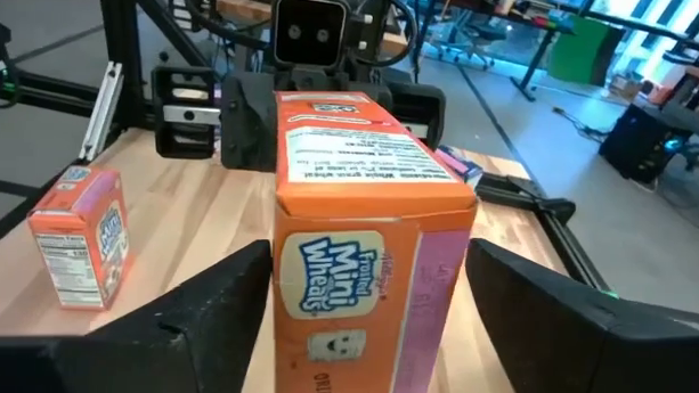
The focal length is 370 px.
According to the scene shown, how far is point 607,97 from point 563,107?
0.866m

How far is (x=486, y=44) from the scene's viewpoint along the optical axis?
4.662 meters

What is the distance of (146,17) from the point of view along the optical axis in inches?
20.95

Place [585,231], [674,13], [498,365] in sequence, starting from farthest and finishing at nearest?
1. [674,13]
2. [585,231]
3. [498,365]

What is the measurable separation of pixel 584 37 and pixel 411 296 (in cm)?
540.7

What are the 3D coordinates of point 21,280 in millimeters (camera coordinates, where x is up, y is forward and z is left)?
(-83, 357, 324)

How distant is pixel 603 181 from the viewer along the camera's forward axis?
3.004 meters

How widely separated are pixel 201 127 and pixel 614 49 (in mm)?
5489

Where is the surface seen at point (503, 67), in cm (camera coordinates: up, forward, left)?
(163.5, 476.2, -195.0)

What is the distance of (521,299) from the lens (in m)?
0.081

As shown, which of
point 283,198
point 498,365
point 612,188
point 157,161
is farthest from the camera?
point 612,188

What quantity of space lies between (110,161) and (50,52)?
287.0 centimetres

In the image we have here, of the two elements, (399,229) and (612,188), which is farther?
(612,188)

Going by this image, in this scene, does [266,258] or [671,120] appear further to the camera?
[671,120]

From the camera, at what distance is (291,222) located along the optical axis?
0.267 ft

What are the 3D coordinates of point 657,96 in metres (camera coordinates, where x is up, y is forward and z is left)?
(0.943, 3.544, -2.894)

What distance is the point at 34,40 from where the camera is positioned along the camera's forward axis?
263.8cm

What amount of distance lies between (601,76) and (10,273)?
5.641m

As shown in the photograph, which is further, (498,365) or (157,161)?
(157,161)

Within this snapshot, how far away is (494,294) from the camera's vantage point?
9.3 centimetres

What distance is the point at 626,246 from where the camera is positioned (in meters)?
2.319

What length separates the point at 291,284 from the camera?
8.8 cm

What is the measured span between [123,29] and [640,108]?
3.872 metres
